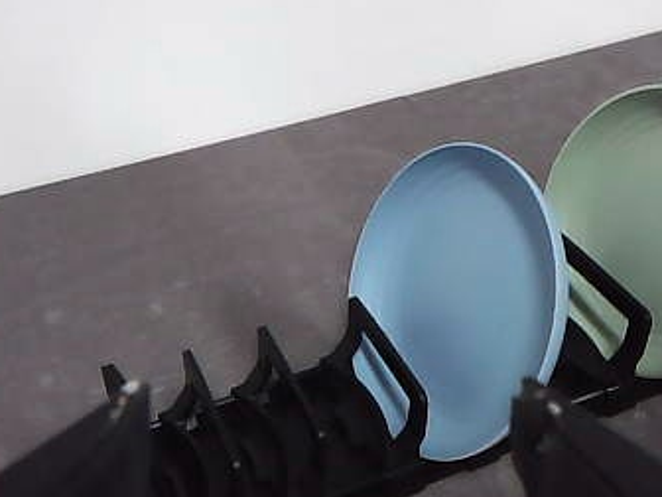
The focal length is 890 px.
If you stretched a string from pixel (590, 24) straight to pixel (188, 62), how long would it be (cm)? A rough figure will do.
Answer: around 47 centimetres
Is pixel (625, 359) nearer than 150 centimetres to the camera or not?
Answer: yes
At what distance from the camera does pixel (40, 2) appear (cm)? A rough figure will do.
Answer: around 78 centimetres
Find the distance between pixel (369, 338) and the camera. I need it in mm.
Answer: around 590 millimetres
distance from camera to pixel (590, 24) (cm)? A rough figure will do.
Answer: around 103 centimetres
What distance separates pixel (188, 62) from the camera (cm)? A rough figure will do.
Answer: around 86 centimetres
